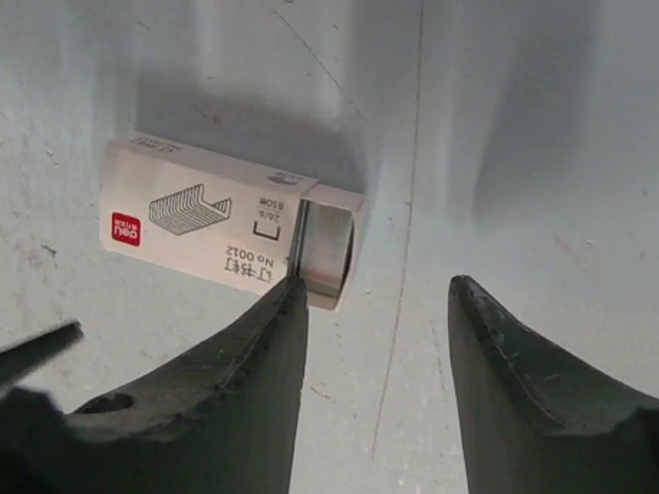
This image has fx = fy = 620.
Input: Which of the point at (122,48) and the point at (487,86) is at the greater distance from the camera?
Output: point at (122,48)
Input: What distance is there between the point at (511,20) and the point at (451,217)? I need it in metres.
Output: 0.050
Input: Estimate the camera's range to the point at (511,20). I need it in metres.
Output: 0.137
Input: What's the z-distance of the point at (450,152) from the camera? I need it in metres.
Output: 0.152
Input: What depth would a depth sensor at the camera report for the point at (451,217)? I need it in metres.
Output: 0.158
